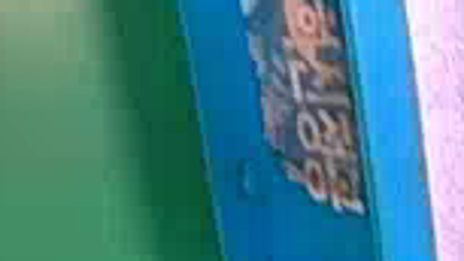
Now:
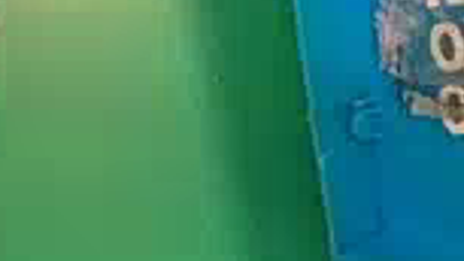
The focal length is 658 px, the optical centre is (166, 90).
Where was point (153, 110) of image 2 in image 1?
[77, 177]
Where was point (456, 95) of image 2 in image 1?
[316, 171]
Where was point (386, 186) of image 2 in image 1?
[272, 233]
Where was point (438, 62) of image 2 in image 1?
[303, 143]
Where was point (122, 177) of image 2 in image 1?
[52, 233]
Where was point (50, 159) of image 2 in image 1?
out of view
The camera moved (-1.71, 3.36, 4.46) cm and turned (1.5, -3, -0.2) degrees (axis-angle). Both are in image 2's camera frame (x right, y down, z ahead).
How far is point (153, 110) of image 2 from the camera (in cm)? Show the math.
Same point in image 1: (77, 177)
Lens distortion: small
Without the rotation = (77, 177) rotated by (-1.5, 3, 0.2) degrees = (111, 194)
Parallax in y = 194 - 110 = 84 px
Pixels from centre = 194 - 90 = 104 px
Depth = (focal length * move down - pixels from centre * move ahead) / parallax = (658 * 3.36 - 104 * 4.46) / 84 = (2210.88 - 463.84) / 84 = 1747.04 / 84 = 20.8 cm
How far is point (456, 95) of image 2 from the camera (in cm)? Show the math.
Same point in image 1: (316, 171)
Lens distortion: small
Without the rotation = (316, 171) rotated by (-1.5, 3, 0.2) degrees = (353, 190)
Parallax in x = 353 - 456 = -103 px
Pixels from centre = 353 - 166 = 187 px
Depth = (focal length * move right - pixels from centre * move ahead) / parallax = (658 * (-1.71) - 187 * 4.46) / (-103) = (-1125.18 - 834.02) / (-103) = -1959.2 / (-103) = 19.0 cm
